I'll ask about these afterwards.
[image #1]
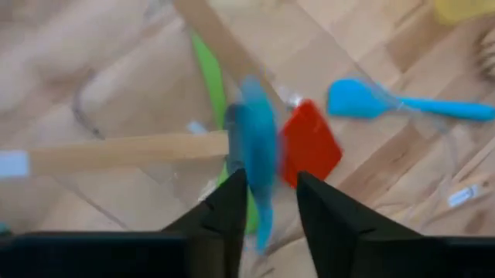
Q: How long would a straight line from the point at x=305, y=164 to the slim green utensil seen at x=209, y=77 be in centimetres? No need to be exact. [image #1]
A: 12
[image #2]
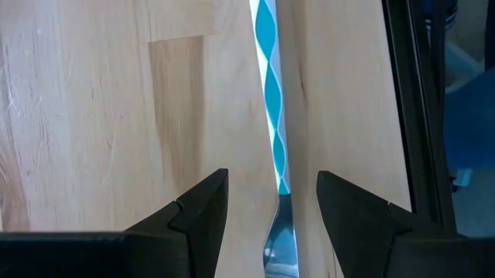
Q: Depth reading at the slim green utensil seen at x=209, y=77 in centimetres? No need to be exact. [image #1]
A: 23
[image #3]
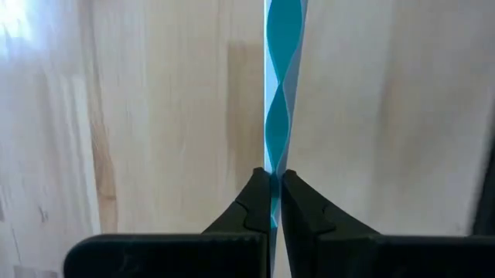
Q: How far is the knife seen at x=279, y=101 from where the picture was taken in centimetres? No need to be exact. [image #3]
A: 9
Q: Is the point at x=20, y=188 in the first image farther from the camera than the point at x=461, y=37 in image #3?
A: yes
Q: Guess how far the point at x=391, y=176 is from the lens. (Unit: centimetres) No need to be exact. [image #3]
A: 13
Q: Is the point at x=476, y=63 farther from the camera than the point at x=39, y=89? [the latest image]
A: no
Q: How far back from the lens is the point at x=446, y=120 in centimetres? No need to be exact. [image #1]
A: 28
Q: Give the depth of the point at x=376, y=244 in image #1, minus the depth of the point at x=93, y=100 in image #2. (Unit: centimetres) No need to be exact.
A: -9
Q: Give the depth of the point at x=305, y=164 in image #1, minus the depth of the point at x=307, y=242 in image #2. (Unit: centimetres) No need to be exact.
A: 9
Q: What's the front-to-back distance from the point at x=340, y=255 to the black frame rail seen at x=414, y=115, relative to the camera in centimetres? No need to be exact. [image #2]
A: 5
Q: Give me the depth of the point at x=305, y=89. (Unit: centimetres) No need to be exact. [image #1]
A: 25
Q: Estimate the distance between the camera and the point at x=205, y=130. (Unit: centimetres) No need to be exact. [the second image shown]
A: 14
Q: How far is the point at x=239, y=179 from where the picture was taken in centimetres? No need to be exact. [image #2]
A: 14
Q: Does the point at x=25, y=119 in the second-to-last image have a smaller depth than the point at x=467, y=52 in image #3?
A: no
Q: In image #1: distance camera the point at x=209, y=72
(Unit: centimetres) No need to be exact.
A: 23
